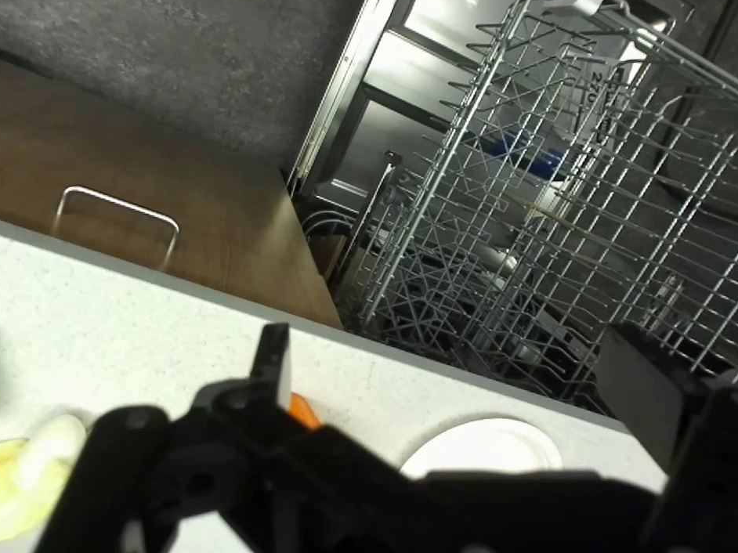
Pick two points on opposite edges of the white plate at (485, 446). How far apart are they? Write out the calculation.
Actual span ≈ 13.8 cm
Opposite edges: (416, 450), (553, 442)
Span in the image = √((553 − 416)² + (450 − 442)²) = 137 px
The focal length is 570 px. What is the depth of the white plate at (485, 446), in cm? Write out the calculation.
Distance = focal length × actual span / span in the image = 570 × 13.8 / 137 = 57.4 cm
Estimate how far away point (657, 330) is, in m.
0.929
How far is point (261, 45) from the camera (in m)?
1.233
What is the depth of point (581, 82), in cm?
87.0
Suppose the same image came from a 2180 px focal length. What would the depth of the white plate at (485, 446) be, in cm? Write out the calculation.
Distance = focal length × actual span / span in the image = 2180 × 13.8 / 137 = 219.6 cm
